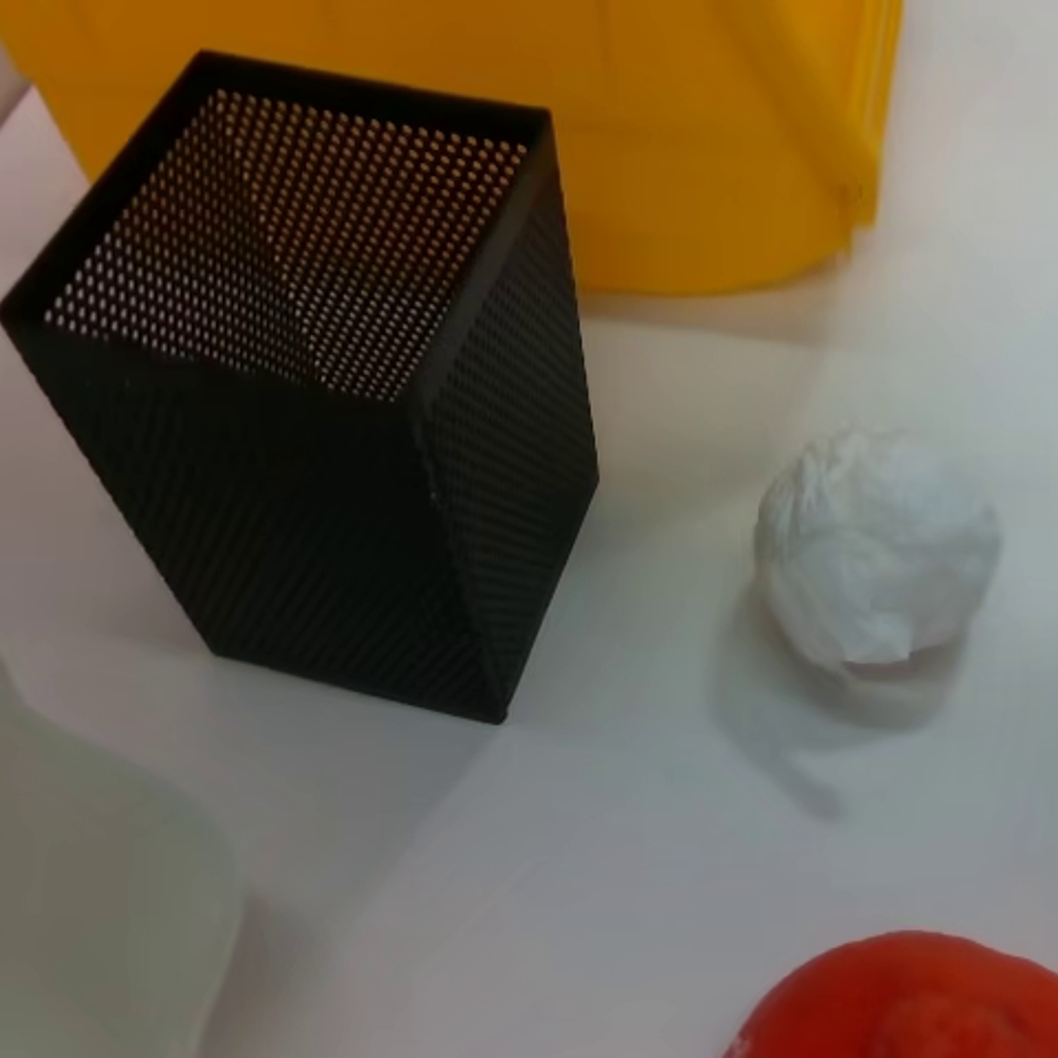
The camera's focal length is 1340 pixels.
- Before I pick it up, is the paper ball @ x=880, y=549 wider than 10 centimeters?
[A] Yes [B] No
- B
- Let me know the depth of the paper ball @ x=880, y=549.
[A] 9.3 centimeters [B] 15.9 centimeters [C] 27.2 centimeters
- C
